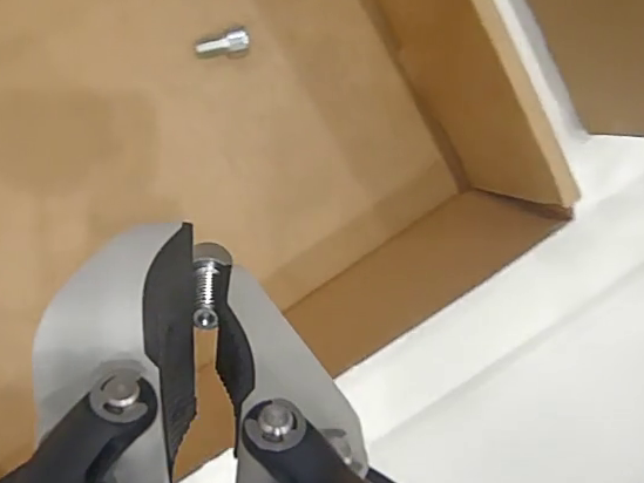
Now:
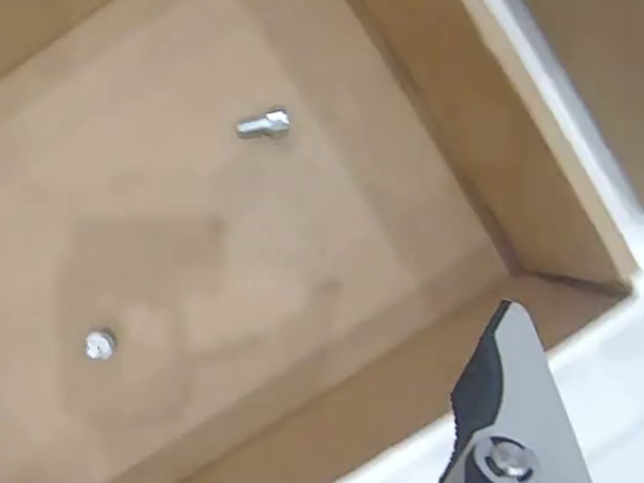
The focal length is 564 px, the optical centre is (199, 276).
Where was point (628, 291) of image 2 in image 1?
[568, 214]
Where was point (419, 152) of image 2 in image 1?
[376, 72]
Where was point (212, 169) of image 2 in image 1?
[170, 92]
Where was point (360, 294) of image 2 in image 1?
[318, 215]
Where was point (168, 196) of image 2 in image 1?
[125, 122]
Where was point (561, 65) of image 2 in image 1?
out of view
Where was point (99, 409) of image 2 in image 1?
hidden
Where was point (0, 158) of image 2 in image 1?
out of view
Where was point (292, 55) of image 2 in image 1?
out of view
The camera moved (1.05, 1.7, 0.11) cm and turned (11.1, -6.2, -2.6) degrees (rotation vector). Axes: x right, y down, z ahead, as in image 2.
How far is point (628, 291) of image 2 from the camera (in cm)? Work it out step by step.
In image 1: (568, 214)
Lens distortion: too large to triangulate
Estimated depth ≈ 18.8 cm
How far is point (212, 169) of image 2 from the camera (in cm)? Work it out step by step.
In image 1: (170, 92)
Lens distortion: small
With the camera's turn undone = (170, 92) rotated by (-11.1, 6.2, 2.6) degrees = (237, 207)
Shift in y = 207 − 169 = 38 px
Pixels from centre = 207 − 276 = -69 px
Depth = (focal length × move down − pixels from centre × move ahead) ÷ shift = (564 × 1.7 − (-69) × 0.11) ÷ 38 = (958.8 − (-7.59)) ÷ 38 = 966.39 ÷ 38 = 25.4 cm
